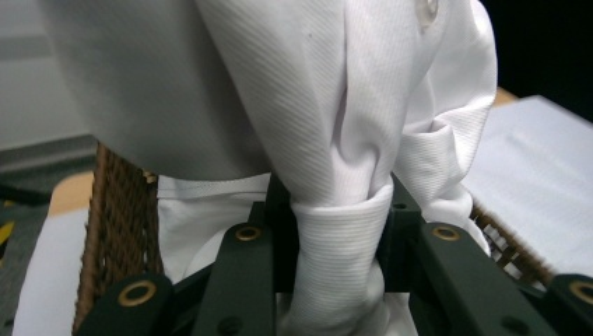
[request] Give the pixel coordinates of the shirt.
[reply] (336, 105)
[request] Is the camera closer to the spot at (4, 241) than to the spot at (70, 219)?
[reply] Nope.
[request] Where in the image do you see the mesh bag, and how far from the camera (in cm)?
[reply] Not in frame.
